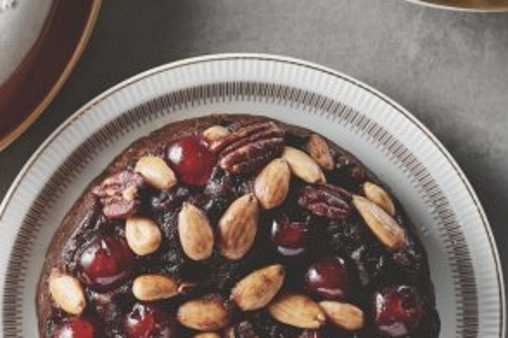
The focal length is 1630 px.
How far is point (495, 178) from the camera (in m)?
0.688
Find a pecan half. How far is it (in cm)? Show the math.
Pixel: (251, 147)
Opposite edges: (220, 159), (284, 131)
Apparent size = √((284 − 220)² + (159 − 131)²) = 70 px
Physical size ≈ 2.6 cm
Distance from the camera = focal length × physical size ÷ apparent size = 1630 × 2.6 ÷ 70 = 60.5 cm
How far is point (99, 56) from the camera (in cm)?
69.2
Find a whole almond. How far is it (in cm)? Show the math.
Pixel: (239, 226)
Opposite edges: (228, 257), (247, 195)
Apparent size = √((247 − 228)² + (257 − 195)²) = 65 px
Physical size ≈ 2.4 cm
Distance from the camera = focal length × physical size ÷ apparent size = 1630 × 2.4 ÷ 65 = 60.2 cm
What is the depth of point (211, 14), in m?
0.690
